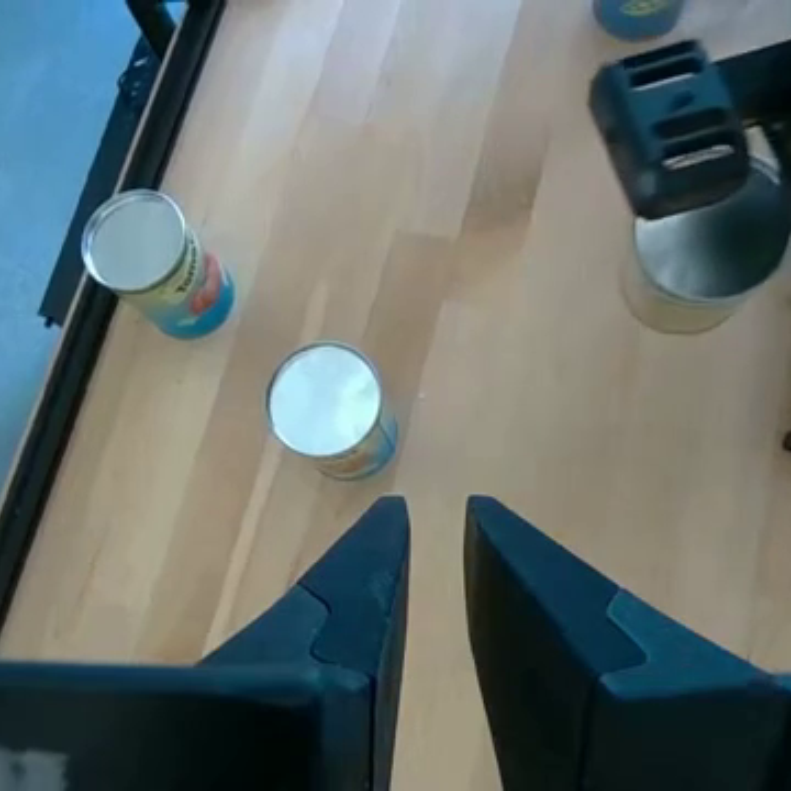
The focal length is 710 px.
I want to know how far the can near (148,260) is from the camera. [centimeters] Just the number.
44.5
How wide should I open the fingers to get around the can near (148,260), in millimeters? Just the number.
62
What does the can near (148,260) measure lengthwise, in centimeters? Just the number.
11.3
